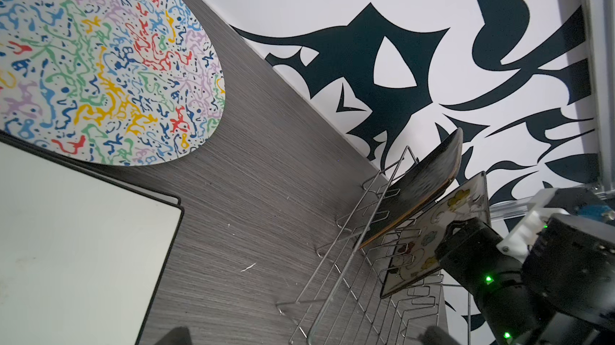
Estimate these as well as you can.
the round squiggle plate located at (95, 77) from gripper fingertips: 0.302 meters
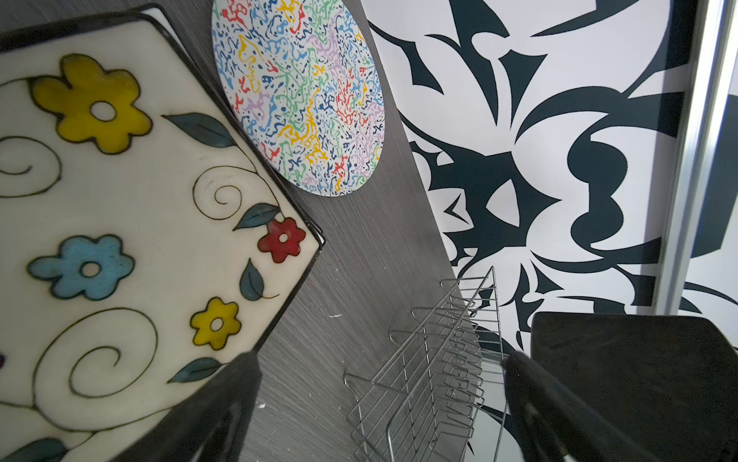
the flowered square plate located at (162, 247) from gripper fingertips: 0.167 meters
